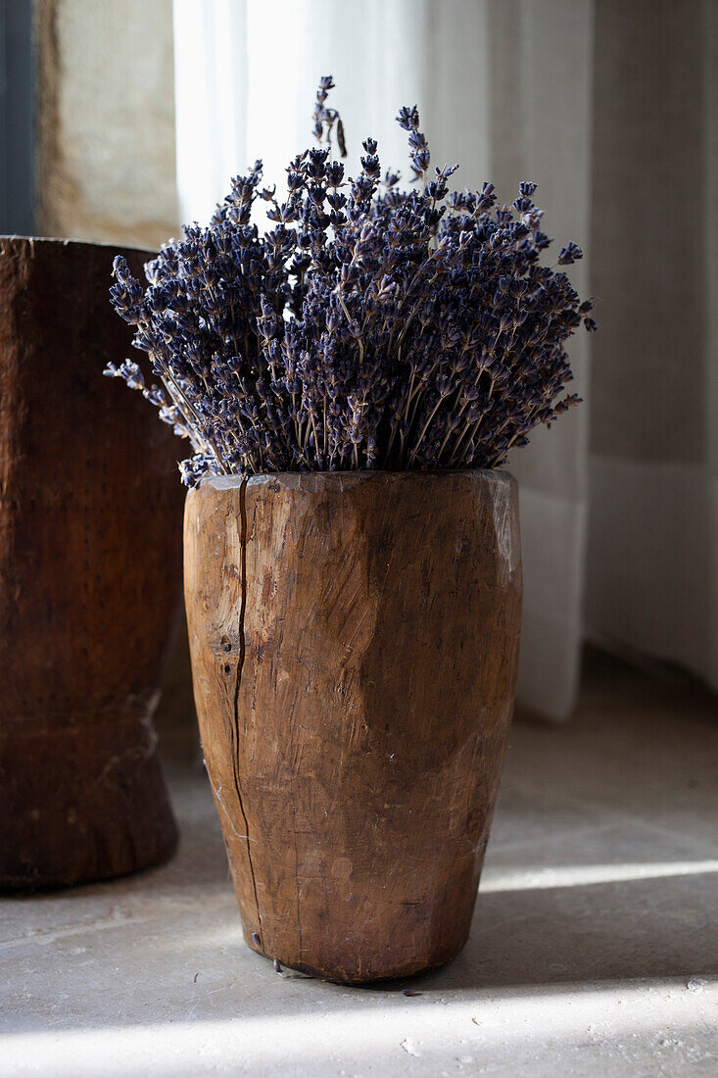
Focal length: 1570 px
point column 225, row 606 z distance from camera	32 in.
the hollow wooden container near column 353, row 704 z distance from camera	31 in.
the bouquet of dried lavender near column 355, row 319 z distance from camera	30 in.
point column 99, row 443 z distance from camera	38 in.
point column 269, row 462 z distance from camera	32 in.
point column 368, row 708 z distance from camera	31 in.
